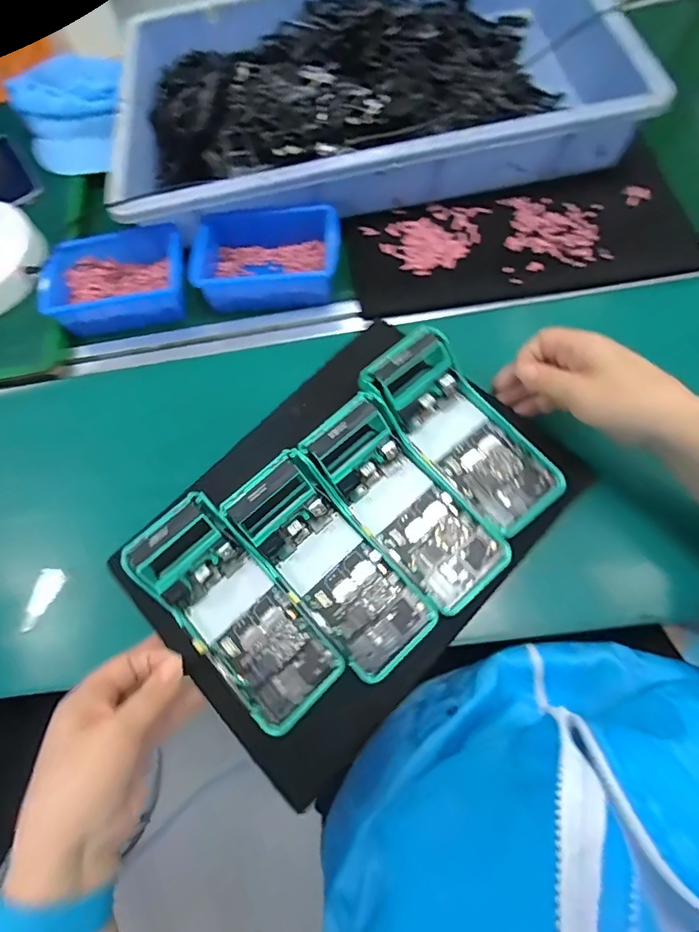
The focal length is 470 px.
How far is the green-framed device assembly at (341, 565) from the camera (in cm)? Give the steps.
Edge pixels: (254, 476), (407, 654)
Physical span ≈ 18.1 cm
Span in pixels = √((407 - 254)² + (654 - 476)²) = 235 px
Distance = focal length · physical span / span in pixels = 470 · 18.1 / 235 = 36.2 cm
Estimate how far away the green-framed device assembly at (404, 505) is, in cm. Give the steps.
Edge pixels: (327, 420), (482, 590)
Physical span ≈ 17.6 cm
Span in pixels = √((482 - 327)² + (590 - 420)²) = 230 px
Distance = focal length · physical span / span in pixels = 470 · 17.6 / 230 = 36.0 cm
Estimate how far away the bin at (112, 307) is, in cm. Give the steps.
Edge pixels: (36, 297), (184, 270)
Physical span ≈ 16.6 cm
Span in pixels = √((184 - 36)² + (297 - 270)²) = 150 px
Distance = focal length · physical span / span in pixels = 470 · 16.6 / 150 = 52.0 cm
